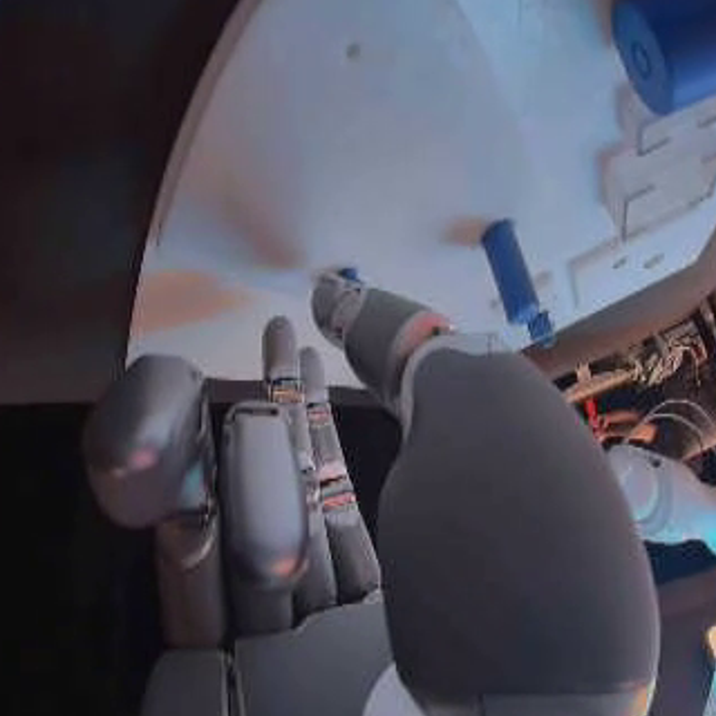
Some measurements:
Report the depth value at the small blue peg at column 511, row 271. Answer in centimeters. Approx. 12.4 centimeters
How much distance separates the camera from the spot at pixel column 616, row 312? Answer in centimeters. Approx. 30.4 centimeters
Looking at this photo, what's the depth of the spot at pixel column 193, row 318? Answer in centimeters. Approx. 15.2 centimeters
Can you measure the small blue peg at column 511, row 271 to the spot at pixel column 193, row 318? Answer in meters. Approx. 0.160 meters
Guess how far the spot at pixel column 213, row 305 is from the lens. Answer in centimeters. Approx. 14.8 centimeters
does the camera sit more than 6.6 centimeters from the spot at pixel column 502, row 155 Yes
